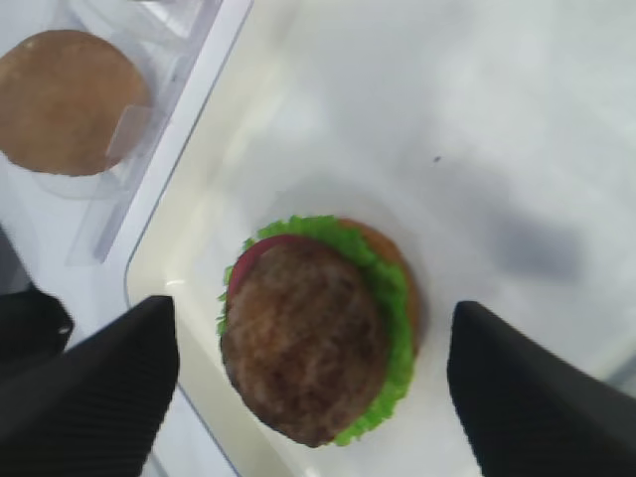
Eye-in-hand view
Question: What's the left/right, up/down, in/out move that gets the jaws onto the patty @ column 305, row 340? Give it in mm. Answer in JSON. Count right and up and forward as positive.
Answer: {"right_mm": -6, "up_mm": -55, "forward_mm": 71}

